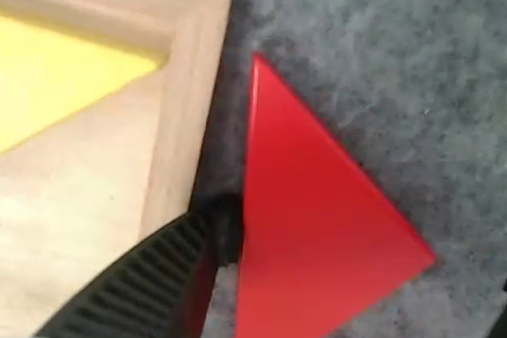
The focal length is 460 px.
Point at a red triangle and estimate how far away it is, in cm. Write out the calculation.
Pixel: (312, 223)
Edges: (243, 215), (411, 225)
Span in the image = sqrt((411 - 243)^2 + (225 - 215)^2) = 168 px
Physical span: about 4.1 cm
Depth = focal length * physical span / span in the image = 460 * 4.1 / 168 = 11.2 cm
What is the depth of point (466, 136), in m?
0.110
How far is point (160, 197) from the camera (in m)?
0.105
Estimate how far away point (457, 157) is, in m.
0.113
